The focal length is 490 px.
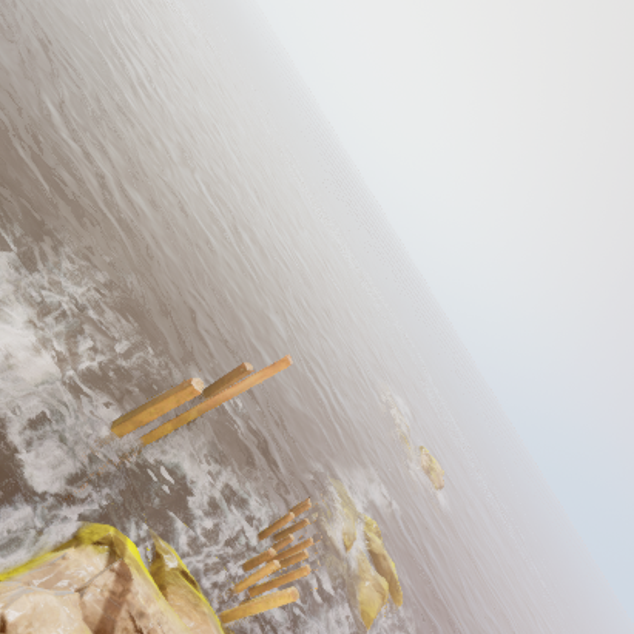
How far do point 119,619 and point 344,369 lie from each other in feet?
115

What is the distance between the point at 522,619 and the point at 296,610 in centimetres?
4659

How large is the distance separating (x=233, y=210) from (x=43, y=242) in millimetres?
24200

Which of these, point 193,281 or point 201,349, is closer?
point 201,349

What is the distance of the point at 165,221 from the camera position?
92.7ft

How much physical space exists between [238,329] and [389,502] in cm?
1698

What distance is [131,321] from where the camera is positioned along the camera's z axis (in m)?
20.0

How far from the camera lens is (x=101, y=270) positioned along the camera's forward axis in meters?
20.2

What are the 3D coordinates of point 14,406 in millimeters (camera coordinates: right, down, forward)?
(-7582, 2291, 13303)

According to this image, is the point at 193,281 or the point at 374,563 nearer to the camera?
the point at 374,563

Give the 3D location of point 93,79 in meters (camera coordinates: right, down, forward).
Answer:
(-12.85, -13.82, 30.72)

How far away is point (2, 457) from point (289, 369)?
2057 centimetres

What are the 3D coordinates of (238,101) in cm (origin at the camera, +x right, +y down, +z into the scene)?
(-1150, -3263, 7742)

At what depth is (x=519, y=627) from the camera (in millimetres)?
48432

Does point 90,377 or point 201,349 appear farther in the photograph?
point 201,349

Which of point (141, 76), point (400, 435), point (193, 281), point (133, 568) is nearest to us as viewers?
point (133, 568)

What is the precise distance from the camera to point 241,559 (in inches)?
686

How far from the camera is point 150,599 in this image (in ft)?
36.7

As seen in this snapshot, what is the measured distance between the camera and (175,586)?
12.6m

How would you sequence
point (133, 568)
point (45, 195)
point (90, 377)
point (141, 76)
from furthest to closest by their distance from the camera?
point (141, 76), point (45, 195), point (90, 377), point (133, 568)

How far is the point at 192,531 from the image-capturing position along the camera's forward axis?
16.2 m

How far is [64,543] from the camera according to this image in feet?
36.5

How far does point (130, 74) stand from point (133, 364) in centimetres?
2766
